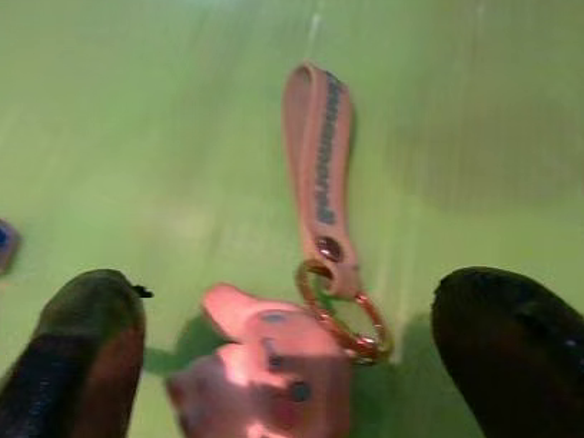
Depth check: is the pink pig keychain located at (266, 401) in front of the flat pink strap located at (315, 148) from the camera's point of view? Yes
How far is the flat pink strap located at (315, 148) away from the pink pig keychain located at (266, 401)? 7.7 cm
camera to the surface at (168, 391) distance pls 12.1 cm
Given the surface at (372, 261) and the surface at (19, 402), return the one closer to the camera. The surface at (19, 402)
How far off is the surface at (338, 308) from whoever took this picture? 14.1 cm
How far away from the viewer does the surface at (488, 418) sit? 9.1 cm
